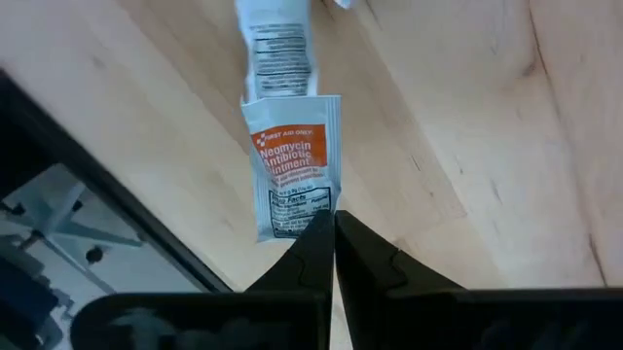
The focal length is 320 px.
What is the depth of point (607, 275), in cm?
14.4
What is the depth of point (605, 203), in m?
0.13
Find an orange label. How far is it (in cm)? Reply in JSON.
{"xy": [290, 145], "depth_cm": 11.0}
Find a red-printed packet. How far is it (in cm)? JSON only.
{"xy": [293, 118], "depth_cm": 10.8}
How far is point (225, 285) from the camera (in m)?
0.19
